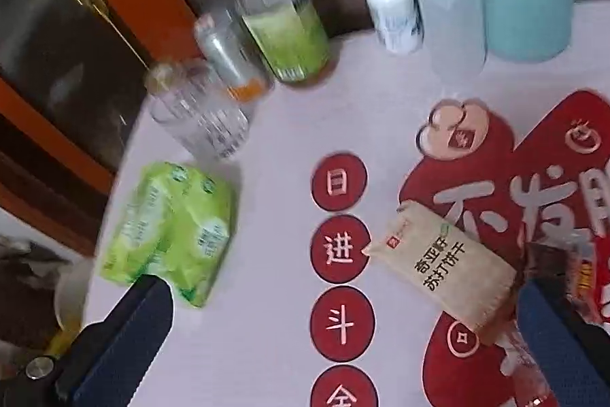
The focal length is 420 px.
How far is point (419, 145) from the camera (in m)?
0.384
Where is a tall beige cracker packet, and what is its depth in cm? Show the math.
Location: (424, 248)
Opposite edges: (429, 293), (470, 237)
Size in the image = √((470 − 429)² + (293 − 237)²) = 69 px
True size ≈ 5.3 cm
Depth = focal length × true size ÷ size in the image = 420 × 5.3 ÷ 69 = 32.3 cm
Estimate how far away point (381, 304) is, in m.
0.318
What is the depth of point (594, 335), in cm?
7.6
